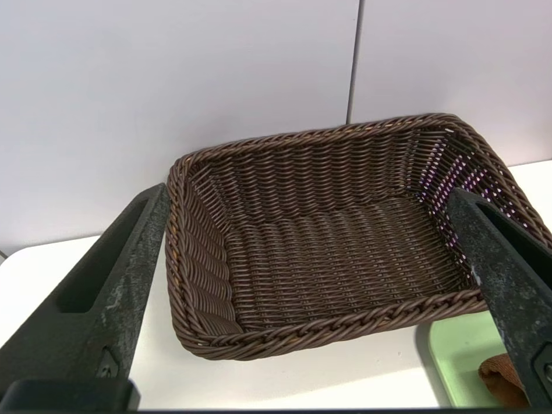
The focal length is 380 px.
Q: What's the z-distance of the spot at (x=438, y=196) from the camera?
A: That's 39.7 cm.
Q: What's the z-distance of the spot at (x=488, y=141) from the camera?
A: That's 42.3 cm.
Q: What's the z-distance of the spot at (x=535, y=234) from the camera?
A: That's 28.8 cm.
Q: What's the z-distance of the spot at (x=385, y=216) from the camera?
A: That's 41.4 cm.
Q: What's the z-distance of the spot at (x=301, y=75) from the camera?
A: That's 32.0 cm.
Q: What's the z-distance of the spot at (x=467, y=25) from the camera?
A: That's 30.8 cm.
